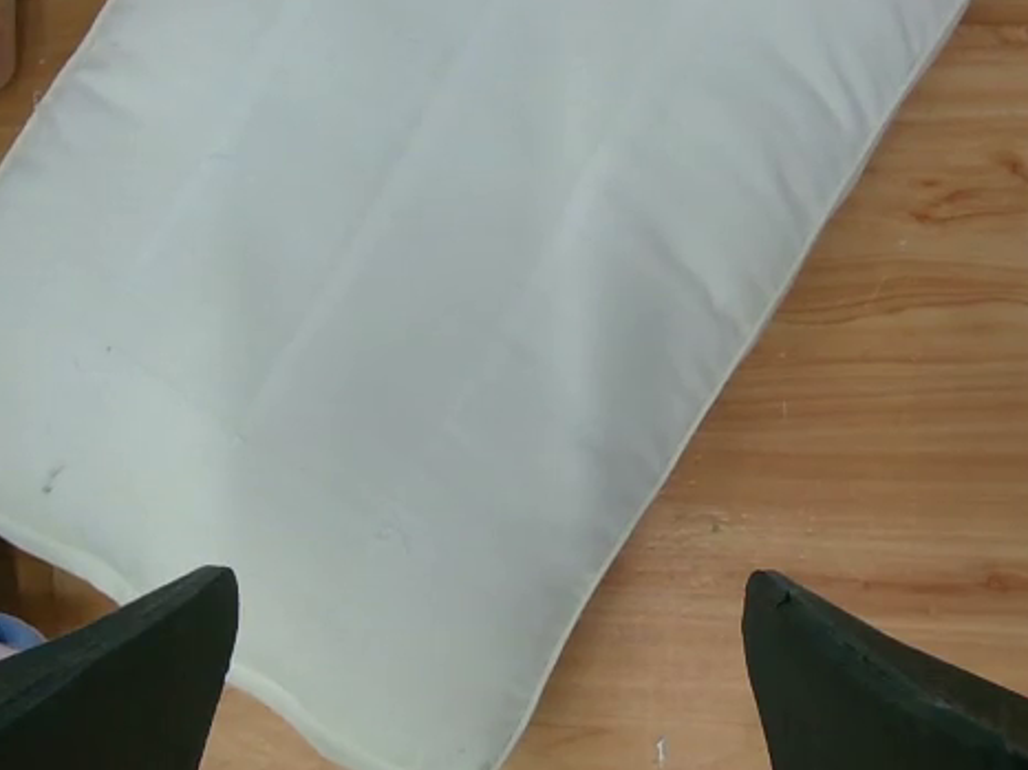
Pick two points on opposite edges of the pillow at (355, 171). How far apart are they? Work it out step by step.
Physical span: about 28.2 cm
Edge pixels: (102, 16), (715, 391)
Span in the image = sqrt((715 - 102)^2 + (391 - 16)^2) = 719 px
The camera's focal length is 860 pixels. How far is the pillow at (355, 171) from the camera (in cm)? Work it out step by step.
Distance from the camera = focal length * physical span / span in the image = 860 * 28.2 / 719 = 33.7 cm
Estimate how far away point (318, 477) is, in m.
0.31
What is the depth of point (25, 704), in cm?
8.8
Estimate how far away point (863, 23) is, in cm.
30.7
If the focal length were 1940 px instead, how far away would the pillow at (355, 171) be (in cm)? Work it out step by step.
Distance from the camera = focal length * physical span / span in the image = 1940 * 28.2 / 719 = 76.1 cm
